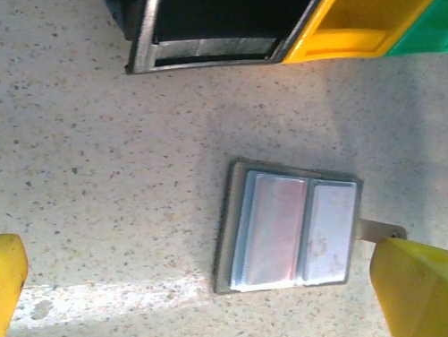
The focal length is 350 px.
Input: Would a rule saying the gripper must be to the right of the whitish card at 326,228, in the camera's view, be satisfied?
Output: no
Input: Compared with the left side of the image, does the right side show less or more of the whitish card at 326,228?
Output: more
